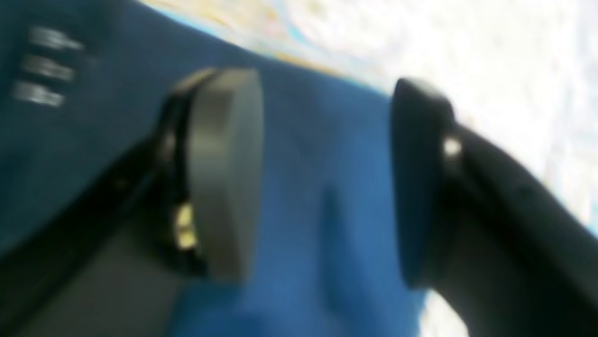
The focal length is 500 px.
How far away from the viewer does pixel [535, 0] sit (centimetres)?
27.8
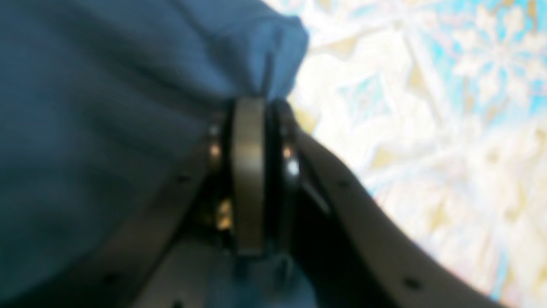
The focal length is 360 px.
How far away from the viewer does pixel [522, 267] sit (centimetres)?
19.5
